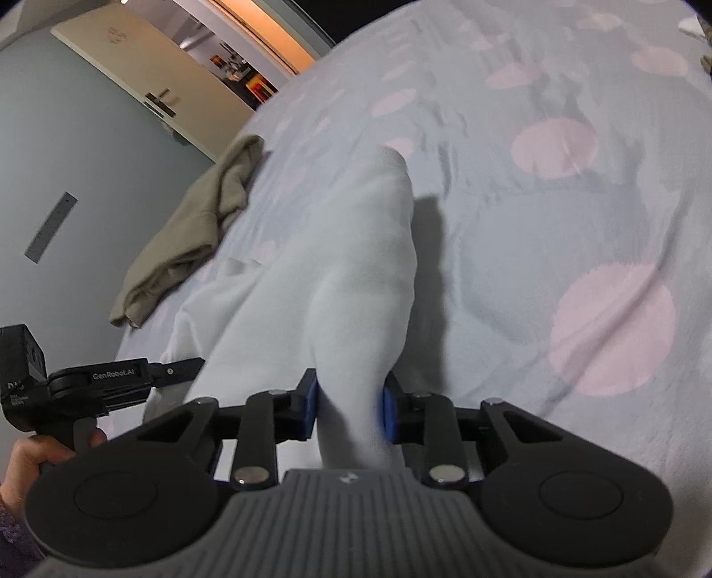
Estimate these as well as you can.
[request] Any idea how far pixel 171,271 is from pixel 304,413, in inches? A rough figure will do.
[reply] approx 20 inches
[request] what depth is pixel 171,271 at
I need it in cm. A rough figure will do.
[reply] It's about 51 centimeters away.
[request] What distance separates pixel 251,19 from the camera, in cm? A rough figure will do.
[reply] Approximately 258 centimeters.
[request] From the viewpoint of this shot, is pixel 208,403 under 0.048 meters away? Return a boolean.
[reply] false
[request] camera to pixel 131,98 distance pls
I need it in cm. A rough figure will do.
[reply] It's about 154 centimeters away.
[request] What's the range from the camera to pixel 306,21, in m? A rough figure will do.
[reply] It's about 1.67 meters away.
